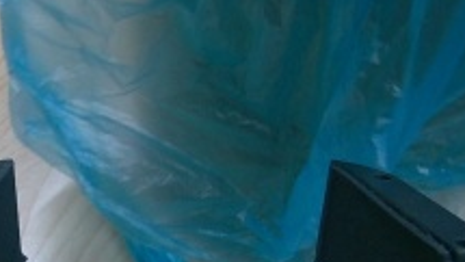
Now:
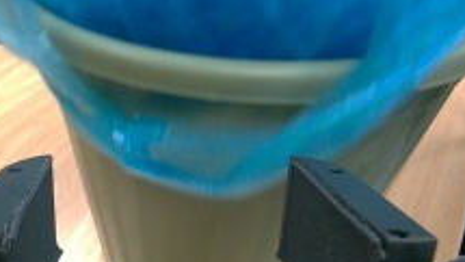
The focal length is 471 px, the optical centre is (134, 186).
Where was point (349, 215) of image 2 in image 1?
on the gripper
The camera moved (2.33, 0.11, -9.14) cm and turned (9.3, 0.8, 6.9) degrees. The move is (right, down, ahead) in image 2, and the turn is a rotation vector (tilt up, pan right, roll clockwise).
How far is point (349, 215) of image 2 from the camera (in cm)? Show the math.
In image 1: it moves with the camera, so can't triangulate
Depth by eye ≈ 8.3 cm
